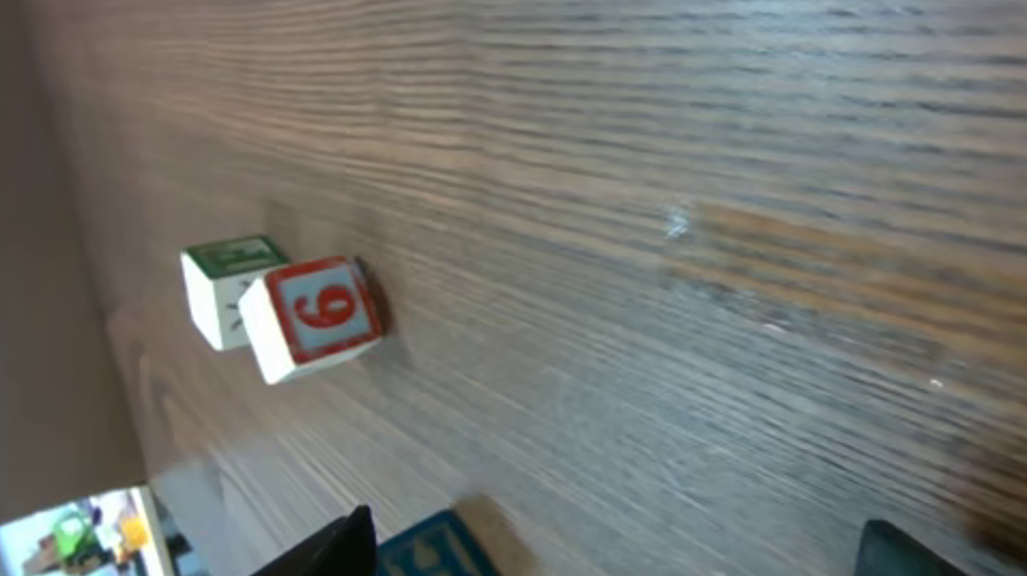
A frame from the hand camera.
How much is the width of the ladybug cube located at (308, 310) (cm)? No need to be exact. Answer in a sentence.
Answer:
I'd put it at 4cm.
